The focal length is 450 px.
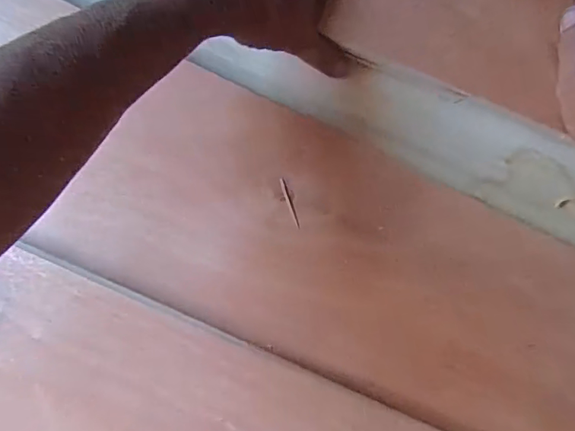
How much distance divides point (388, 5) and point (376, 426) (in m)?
0.344

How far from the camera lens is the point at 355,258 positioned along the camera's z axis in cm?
39.0

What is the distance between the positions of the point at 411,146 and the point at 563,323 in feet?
0.670

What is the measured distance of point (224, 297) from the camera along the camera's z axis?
395mm

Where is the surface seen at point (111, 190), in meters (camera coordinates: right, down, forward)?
(-0.154, -0.023, 0.398)

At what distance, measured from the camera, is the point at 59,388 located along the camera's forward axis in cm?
39.6

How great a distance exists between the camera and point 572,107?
13.37 inches

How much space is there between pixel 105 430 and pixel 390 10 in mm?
427

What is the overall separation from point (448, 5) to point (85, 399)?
448 mm

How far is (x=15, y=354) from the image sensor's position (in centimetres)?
39.3

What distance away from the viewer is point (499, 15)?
35.6 centimetres

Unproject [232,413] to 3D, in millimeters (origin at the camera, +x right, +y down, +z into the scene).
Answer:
(-45, 164, 381)

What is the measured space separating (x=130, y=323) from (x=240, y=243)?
0.369 feet

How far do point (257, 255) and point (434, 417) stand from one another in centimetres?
20.3

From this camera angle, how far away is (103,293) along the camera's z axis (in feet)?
1.264

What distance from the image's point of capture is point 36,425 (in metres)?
0.406

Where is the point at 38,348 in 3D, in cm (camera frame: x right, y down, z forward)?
(-21.2, 11.3, 39.1)

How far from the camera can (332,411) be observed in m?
0.384
